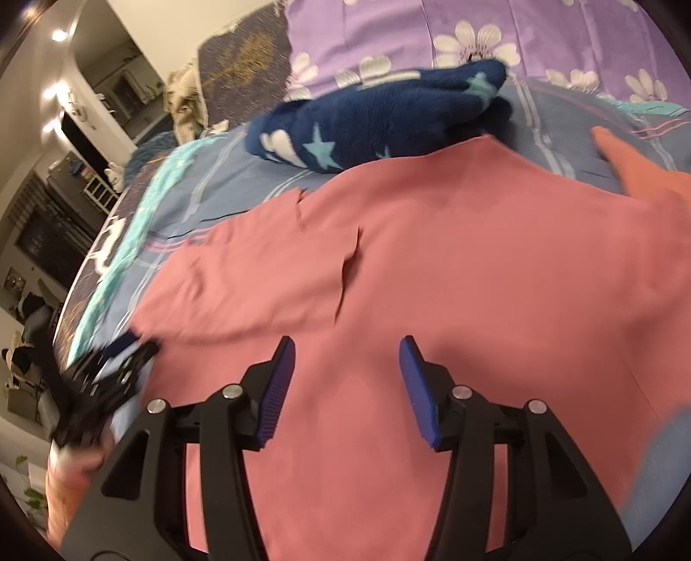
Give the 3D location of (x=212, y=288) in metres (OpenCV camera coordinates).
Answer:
(-0.136, 0.016, 0.245)

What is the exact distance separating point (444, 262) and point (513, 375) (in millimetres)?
82

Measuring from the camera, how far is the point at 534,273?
13.1 centimetres

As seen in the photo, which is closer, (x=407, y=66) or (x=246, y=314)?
(x=246, y=314)

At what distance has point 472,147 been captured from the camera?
0.556 feet

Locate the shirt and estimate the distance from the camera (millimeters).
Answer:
(476,266), 150 millimeters

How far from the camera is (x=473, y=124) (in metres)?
0.198

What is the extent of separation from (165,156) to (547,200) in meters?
0.939

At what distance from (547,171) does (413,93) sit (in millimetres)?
125

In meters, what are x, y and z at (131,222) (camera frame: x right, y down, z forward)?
(-0.588, -0.137, 0.538)

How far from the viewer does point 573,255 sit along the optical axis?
122mm

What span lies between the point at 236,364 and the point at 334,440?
0.097 meters

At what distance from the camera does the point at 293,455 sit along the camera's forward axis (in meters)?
0.127

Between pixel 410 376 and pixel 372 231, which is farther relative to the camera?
pixel 372 231

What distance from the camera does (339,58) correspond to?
0.611m

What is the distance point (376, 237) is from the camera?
0.625ft

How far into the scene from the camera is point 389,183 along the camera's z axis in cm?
19.8

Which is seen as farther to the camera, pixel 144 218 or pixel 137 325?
pixel 144 218
